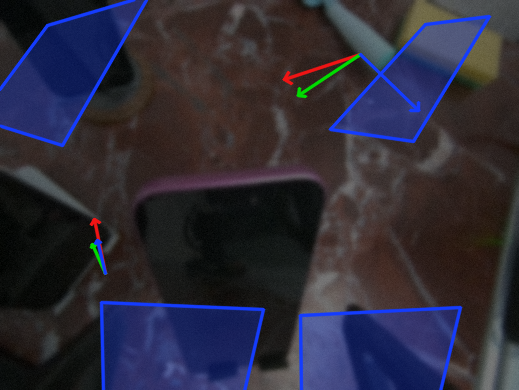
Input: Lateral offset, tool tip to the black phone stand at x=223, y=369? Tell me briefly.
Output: Best guess: 0.7 centimetres to the left.
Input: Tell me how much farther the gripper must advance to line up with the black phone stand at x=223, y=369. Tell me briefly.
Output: Roughly 2.4 centimetres ahead of the tips.
